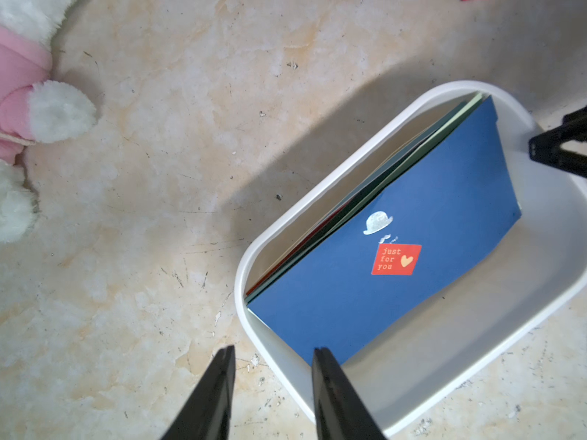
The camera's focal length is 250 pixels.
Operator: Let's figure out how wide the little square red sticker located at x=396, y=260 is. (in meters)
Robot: 0.025 meters.
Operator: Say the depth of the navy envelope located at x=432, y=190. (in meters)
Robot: 0.187 meters.
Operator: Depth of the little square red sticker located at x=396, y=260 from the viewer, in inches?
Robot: 8.0 inches.
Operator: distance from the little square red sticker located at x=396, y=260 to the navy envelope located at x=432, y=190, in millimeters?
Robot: 58 millimeters.
